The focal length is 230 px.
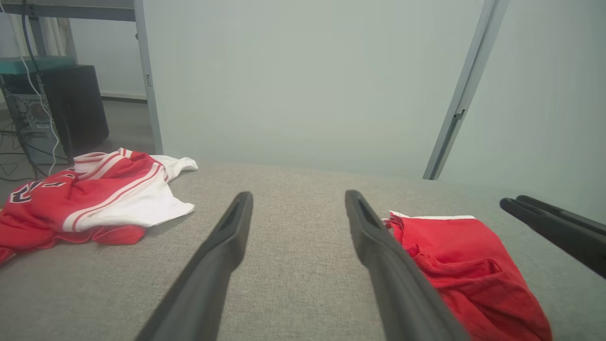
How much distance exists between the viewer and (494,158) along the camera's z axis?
0.82 m

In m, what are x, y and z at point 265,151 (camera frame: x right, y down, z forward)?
(-0.124, -0.104, 0.811)

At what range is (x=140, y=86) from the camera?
2.46 m

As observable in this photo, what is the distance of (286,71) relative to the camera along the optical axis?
2.273 ft

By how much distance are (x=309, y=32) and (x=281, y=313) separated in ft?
2.27

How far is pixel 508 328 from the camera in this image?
20.2 centimetres

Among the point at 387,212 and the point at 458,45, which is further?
the point at 458,45

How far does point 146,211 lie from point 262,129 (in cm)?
53.2

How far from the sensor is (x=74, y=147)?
1.20 metres

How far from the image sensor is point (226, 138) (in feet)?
2.58

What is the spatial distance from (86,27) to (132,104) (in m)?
0.85

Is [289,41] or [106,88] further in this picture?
[106,88]

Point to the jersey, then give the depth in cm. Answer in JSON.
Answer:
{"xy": [94, 194], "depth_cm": 30.1}

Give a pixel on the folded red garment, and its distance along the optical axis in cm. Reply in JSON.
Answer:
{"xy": [455, 256], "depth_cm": 23.4}

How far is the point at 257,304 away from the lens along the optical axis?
8.74 inches

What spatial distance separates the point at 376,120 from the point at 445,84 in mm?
233

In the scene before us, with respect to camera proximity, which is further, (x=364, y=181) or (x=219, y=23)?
(x=219, y=23)

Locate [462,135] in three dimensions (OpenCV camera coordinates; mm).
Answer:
(555, -159, 788)

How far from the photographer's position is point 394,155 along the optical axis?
0.82m
